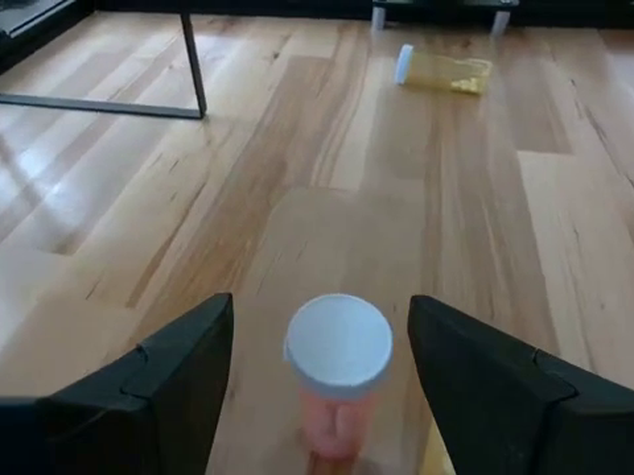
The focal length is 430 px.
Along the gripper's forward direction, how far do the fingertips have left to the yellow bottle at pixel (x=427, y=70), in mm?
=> 239 millimeters
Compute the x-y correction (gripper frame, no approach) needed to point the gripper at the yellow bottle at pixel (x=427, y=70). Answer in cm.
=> 8.9 centimeters right / 6.6 centimeters up
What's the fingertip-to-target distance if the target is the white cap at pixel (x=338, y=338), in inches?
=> 0.3 inches
